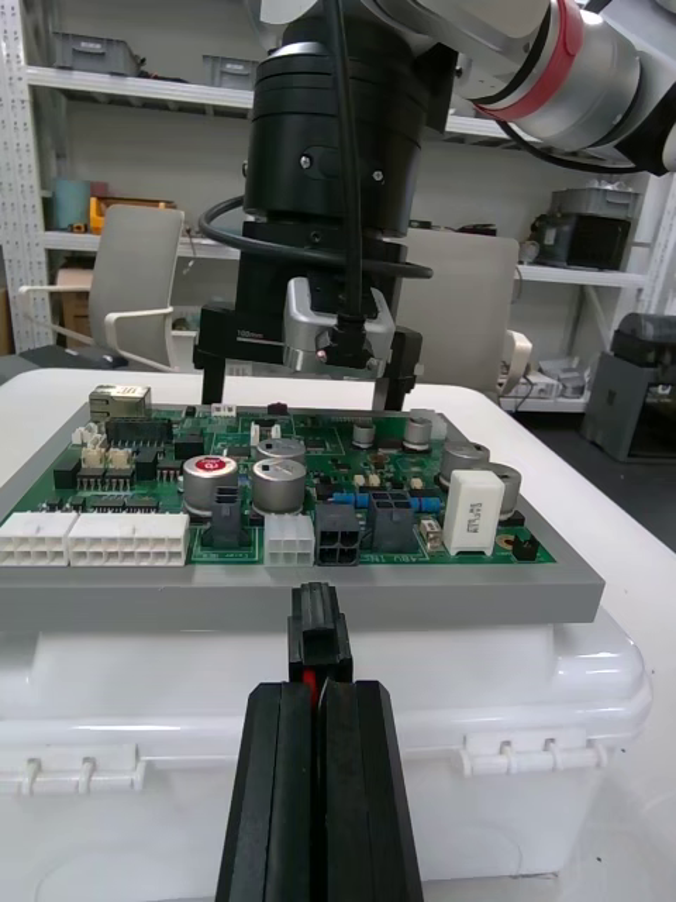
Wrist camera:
(1) I want to know how far the green circuit board at <330, 448> is from the small white connector at <285, 540>. Measure in cm.
Solution: About 9.1 cm
